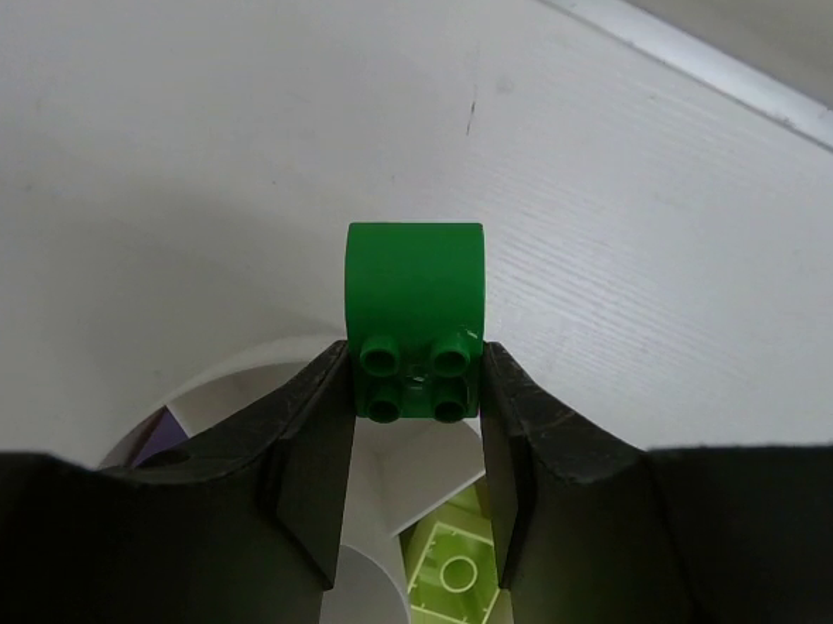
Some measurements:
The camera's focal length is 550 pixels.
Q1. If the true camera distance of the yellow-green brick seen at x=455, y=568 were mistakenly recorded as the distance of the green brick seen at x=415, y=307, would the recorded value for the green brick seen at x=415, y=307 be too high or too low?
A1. too high

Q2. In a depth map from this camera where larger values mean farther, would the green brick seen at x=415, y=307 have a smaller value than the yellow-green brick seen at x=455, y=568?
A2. yes

